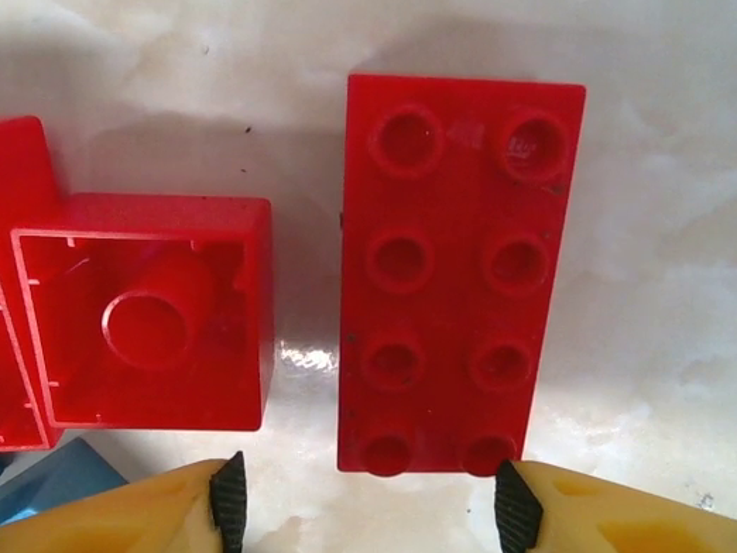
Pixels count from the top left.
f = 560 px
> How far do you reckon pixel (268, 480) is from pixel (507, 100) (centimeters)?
8.9 cm
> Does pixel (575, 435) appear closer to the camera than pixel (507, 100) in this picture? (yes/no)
No
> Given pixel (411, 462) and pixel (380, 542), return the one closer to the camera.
Pixel (411, 462)
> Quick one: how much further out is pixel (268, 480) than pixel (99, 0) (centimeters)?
3.5 cm
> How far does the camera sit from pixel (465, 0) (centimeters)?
8.5 cm
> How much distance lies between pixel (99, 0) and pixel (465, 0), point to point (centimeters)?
5.5 cm
